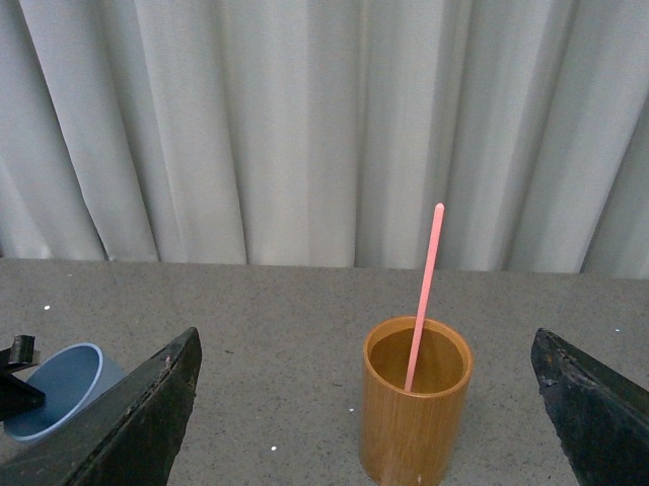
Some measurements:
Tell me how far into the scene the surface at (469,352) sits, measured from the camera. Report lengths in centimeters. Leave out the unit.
29.5
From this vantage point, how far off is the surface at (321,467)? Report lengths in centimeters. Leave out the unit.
36.0
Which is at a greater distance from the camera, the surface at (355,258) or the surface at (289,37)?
surface at (355,258)
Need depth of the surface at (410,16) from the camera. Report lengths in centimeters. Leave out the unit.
46.7
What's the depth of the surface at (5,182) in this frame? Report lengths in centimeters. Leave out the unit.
59.0
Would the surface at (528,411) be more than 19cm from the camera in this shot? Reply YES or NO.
YES
